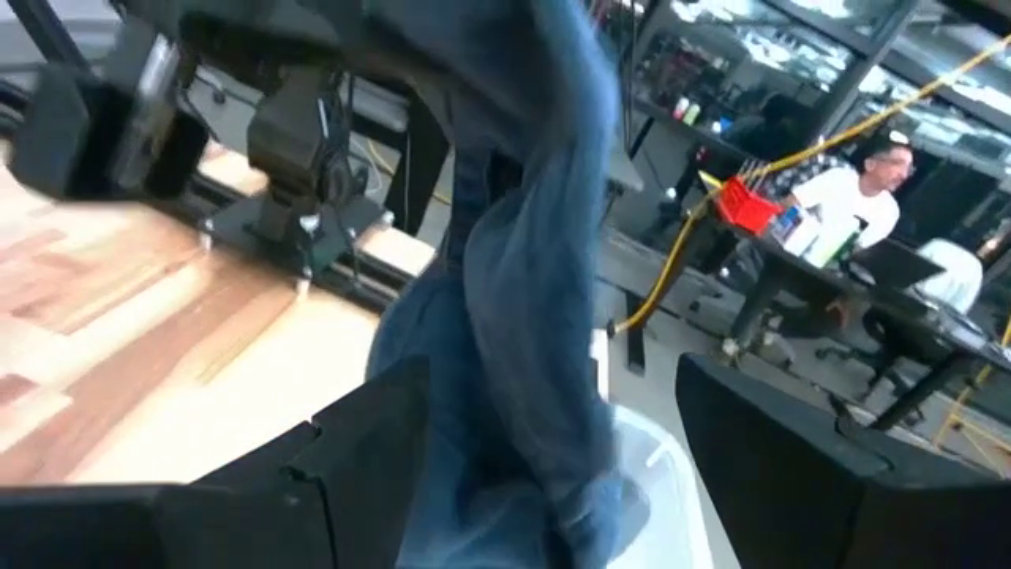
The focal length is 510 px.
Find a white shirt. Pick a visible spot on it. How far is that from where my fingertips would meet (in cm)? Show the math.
Where the fingertips would meet: at (564, 373), depth ≈ 10.9 cm
White shirt: at (830, 196), depth ≈ 226.0 cm
Ahead = object depth - fingertip depth = 226.0 - 10.9 = 215.1 cm
Right of the fingertips ≈ 138.9 cm
Down from the fingertips ≈ -41.3 cm
Total distance = √(ahead² + right² + down²) = √(215.1² + 138.9² + (-41.3)²) = 259.4 cm
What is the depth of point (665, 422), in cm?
210.2
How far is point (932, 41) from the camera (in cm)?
278.4
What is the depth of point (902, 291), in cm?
211.5
